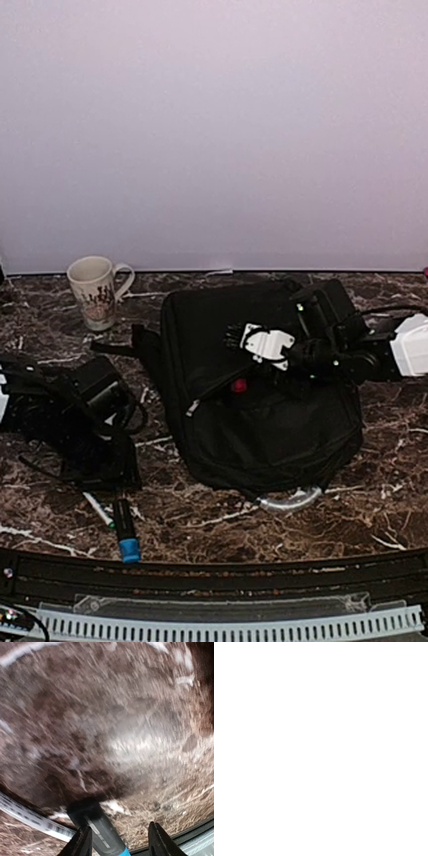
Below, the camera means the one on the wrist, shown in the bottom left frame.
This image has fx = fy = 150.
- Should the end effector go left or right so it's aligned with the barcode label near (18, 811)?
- Left
